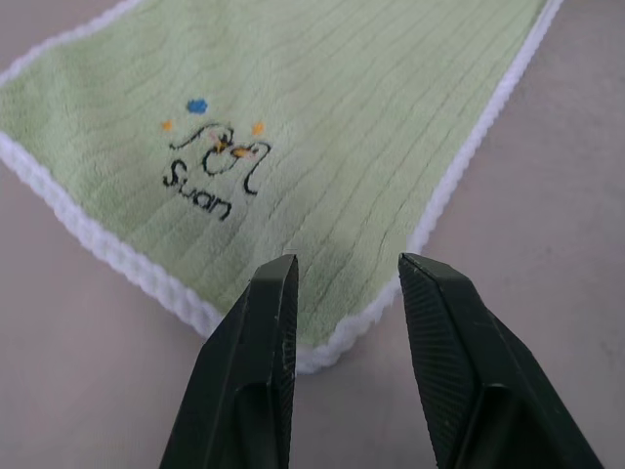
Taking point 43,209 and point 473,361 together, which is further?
point 43,209

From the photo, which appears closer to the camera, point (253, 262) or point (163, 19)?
point (253, 262)

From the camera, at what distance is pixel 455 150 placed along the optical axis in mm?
204

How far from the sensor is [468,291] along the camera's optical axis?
3.03 inches

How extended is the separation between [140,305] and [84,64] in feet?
0.462

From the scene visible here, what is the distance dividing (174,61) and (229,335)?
0.193m

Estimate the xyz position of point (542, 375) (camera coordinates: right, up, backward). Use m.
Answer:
(0.039, -0.024, -0.064)

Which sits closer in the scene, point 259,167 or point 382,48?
point 259,167

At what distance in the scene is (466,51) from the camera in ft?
0.820

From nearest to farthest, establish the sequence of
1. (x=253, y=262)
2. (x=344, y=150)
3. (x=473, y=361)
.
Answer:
(x=473, y=361)
(x=253, y=262)
(x=344, y=150)

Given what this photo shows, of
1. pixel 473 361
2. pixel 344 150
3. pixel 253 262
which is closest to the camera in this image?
pixel 473 361

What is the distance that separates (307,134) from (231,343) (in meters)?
0.146

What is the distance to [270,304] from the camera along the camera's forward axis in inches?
2.94

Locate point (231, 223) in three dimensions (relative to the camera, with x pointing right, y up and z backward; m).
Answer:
(-0.035, 0.005, -0.166)

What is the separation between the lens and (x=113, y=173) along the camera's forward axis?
17.2 centimetres

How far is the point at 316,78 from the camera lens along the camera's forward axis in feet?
0.715

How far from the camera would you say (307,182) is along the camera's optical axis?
0.595 feet

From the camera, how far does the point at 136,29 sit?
22.0 cm

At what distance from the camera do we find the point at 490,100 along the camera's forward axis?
0.736ft

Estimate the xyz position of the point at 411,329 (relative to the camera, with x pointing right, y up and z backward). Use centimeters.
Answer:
(2.5, -2.4, -9.7)

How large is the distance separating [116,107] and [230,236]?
9.6cm

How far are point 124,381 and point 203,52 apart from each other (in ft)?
0.583

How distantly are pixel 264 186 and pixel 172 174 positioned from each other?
4.2 centimetres
